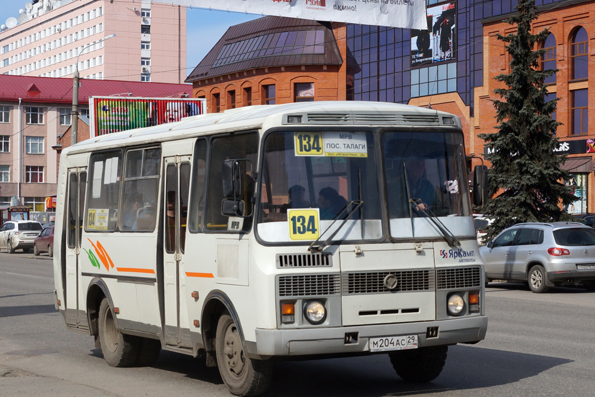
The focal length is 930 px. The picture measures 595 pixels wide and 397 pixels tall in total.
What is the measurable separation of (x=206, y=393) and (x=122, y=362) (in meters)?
2.17

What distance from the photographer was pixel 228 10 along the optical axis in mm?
22568

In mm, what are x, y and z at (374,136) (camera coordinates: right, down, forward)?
(695, -561, 8387)

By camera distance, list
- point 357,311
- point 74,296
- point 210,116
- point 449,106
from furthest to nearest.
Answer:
point 449,106 → point 74,296 → point 210,116 → point 357,311

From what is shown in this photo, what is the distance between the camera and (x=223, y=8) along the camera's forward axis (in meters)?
22.5

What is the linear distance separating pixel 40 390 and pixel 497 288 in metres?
17.4

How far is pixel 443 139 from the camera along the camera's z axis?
871 cm

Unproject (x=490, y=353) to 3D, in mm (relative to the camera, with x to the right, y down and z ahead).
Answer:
(2332, 1867, 11290)

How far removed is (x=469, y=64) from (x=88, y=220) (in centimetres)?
5199

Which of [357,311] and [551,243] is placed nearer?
[357,311]

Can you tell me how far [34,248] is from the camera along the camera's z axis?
145 ft

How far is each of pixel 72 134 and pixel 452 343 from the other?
1029 inches

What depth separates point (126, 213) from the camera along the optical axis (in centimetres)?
1034

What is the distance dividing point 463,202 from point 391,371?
7.60 feet

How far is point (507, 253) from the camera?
23276 mm

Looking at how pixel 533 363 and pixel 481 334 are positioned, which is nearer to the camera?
pixel 481 334

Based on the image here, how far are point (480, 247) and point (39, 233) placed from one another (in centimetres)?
2677

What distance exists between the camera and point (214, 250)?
859 cm

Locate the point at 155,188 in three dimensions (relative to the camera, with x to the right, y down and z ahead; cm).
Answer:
(-150, -11, 978)

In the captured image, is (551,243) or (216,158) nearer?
(216,158)

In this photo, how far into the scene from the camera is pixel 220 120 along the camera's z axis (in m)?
8.85

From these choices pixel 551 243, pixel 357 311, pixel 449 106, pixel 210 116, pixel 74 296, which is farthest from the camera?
pixel 449 106

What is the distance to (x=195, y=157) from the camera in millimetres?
9086
